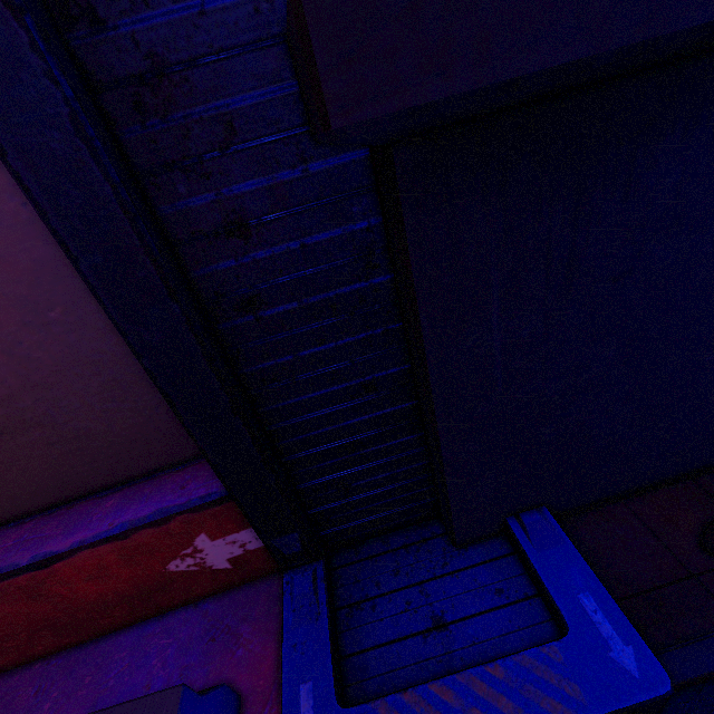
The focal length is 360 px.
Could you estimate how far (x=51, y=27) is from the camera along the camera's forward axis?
4.78 ft

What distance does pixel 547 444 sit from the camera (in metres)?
2.85

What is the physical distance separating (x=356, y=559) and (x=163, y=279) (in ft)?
10.1

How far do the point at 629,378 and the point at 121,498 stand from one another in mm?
4378

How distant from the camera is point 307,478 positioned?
3070 millimetres

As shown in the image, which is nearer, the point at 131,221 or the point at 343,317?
the point at 131,221

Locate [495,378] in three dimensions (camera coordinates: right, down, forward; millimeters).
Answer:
(938, 147, 2412)

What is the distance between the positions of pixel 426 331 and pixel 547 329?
81 centimetres

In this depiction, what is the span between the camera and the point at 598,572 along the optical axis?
296cm

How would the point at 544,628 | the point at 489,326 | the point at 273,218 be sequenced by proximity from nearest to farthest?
1. the point at 273,218
2. the point at 489,326
3. the point at 544,628

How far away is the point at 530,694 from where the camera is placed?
229 centimetres

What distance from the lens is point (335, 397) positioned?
8.86ft

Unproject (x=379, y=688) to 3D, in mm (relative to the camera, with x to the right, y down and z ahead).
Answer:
(171, 2488, 2676)

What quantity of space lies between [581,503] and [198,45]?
435 centimetres

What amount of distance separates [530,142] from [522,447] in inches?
83.6

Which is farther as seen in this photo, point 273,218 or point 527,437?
point 527,437

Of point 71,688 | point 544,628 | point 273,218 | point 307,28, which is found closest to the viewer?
point 307,28

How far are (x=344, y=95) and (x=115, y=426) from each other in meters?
3.16

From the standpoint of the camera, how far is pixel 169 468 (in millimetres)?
3449

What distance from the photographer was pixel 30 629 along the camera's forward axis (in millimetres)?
3281

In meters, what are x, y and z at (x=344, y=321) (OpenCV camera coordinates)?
(-0.09, -0.24, 2.40)

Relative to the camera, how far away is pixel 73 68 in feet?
5.00
